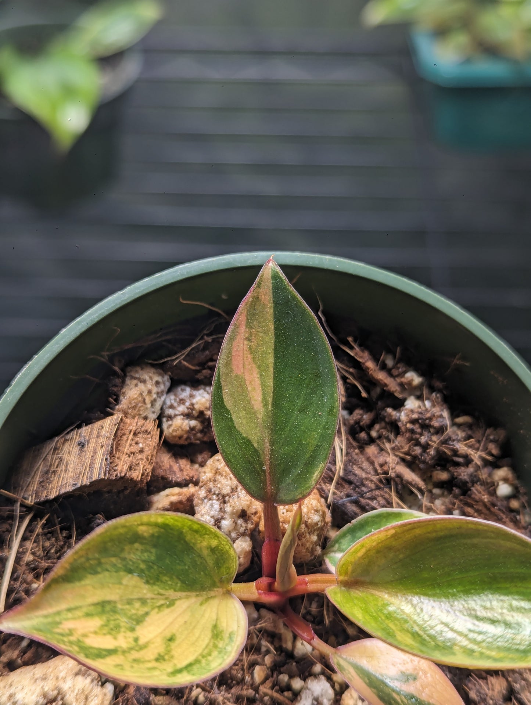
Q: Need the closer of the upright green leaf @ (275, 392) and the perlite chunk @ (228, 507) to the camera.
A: the upright green leaf
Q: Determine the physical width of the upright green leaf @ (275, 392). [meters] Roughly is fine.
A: 0.02 m
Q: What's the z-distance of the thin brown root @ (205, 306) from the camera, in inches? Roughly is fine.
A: 7 in
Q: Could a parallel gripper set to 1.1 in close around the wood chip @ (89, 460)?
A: yes
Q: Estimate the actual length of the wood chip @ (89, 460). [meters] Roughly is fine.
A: 0.03 m
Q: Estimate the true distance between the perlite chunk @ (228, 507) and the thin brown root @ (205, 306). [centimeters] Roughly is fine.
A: 5 cm
